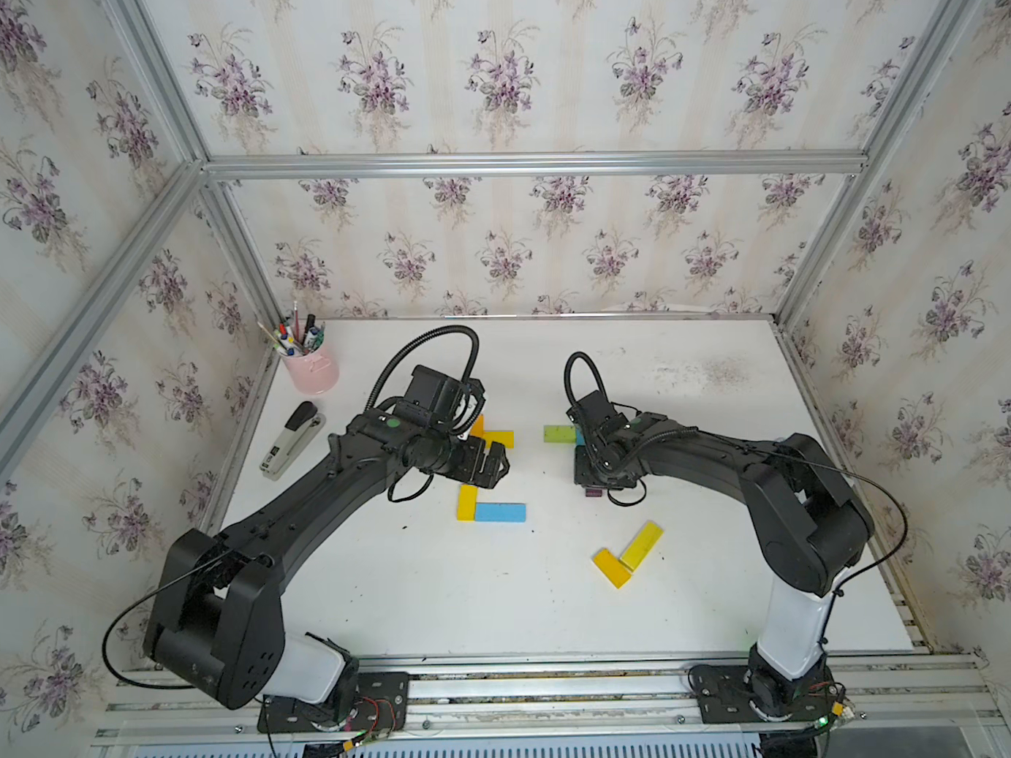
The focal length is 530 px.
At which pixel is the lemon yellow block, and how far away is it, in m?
(640, 550), 0.883 m
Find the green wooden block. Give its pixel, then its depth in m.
(553, 433), 1.022 m
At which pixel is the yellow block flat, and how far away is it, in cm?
(466, 495), 95.8 cm
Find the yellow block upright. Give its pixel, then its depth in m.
(507, 438), 1.039 m
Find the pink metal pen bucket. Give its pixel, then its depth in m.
(317, 372), 1.048 m
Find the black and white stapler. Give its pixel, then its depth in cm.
(300, 429), 99.3 cm
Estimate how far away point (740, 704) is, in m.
0.744
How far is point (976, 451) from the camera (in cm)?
79.0
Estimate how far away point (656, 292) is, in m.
1.258
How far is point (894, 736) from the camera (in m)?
0.725
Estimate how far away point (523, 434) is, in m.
1.035
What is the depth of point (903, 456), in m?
0.931
